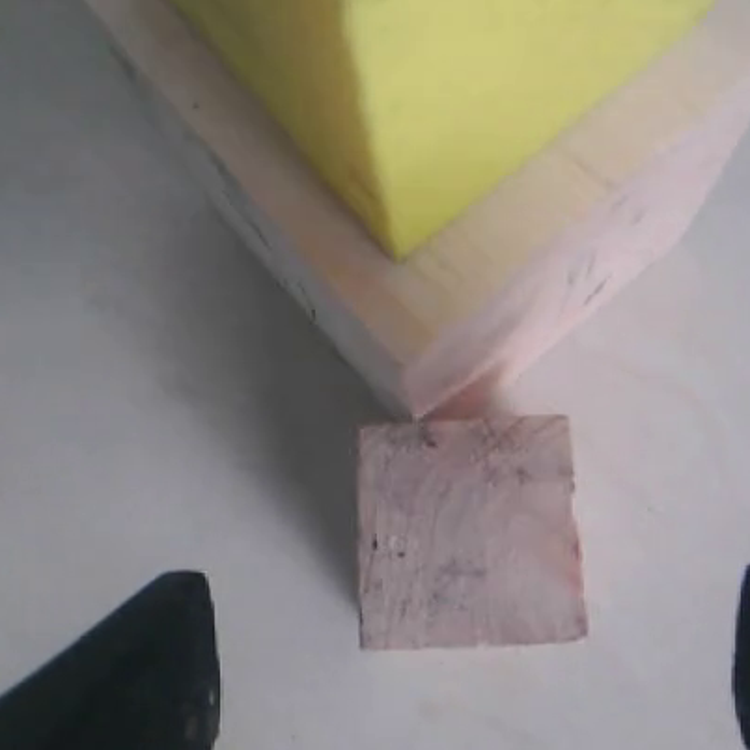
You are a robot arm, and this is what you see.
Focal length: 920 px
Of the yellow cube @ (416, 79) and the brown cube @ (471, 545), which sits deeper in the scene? The brown cube.
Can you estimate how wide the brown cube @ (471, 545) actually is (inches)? 1.5 inches.
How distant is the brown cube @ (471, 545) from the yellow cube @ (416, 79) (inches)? 3.5 inches.
